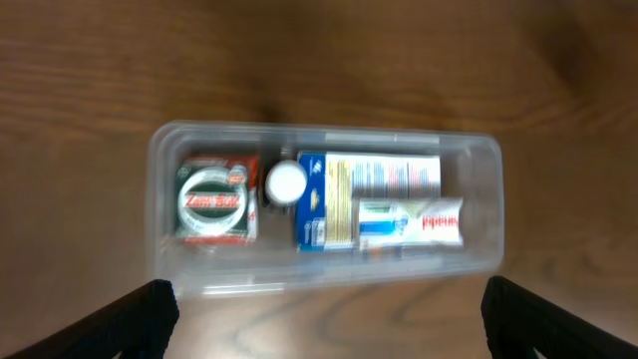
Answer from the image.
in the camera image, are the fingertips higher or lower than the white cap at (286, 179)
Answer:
lower
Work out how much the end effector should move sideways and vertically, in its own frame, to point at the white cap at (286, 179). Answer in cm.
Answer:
2.8 left and 4.5 down
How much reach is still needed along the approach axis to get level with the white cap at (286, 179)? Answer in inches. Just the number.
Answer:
6.6
